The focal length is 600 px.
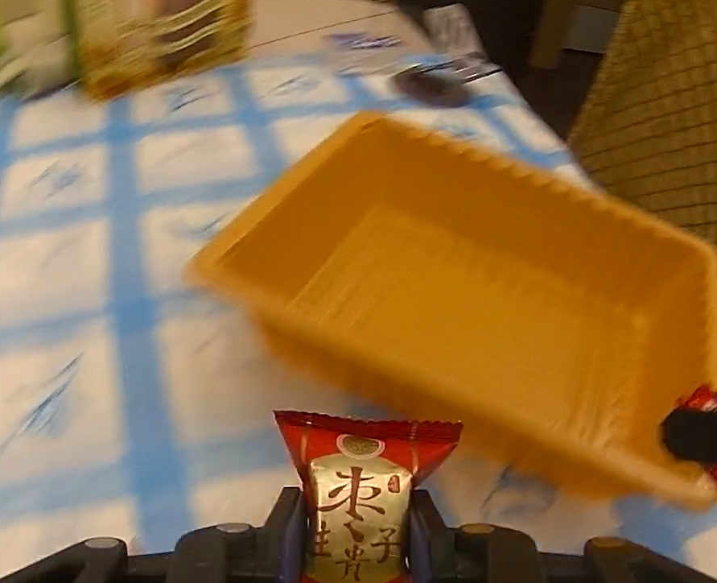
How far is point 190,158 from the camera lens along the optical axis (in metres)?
0.468

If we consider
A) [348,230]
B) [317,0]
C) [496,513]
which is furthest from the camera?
[317,0]

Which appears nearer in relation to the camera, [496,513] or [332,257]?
[496,513]

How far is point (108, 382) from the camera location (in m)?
0.308

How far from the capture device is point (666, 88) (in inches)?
31.48

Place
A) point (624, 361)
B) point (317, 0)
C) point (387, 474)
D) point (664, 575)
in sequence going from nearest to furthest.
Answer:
point (664, 575) < point (387, 474) < point (624, 361) < point (317, 0)

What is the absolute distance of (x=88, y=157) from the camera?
46.0cm

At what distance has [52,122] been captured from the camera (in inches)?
19.59

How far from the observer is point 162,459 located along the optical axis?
279 mm

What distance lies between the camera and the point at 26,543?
0.770 feet

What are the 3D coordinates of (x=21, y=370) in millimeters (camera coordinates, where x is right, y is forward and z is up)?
(-194, 305, -41)

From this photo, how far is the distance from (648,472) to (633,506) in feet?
0.245

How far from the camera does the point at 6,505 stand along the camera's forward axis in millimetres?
246

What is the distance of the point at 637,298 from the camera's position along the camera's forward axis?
1.276 feet

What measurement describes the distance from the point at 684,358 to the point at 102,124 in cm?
49.9

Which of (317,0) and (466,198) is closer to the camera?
(466,198)

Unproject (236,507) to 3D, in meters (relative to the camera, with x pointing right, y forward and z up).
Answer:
(-0.058, 0.265, -0.101)

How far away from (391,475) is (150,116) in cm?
47.5

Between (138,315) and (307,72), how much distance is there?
366mm

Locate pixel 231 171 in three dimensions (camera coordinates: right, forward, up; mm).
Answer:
(-99, 458, 95)

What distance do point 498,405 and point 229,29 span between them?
50.1 centimetres

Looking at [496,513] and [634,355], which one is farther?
[634,355]

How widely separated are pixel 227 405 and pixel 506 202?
0.229 metres
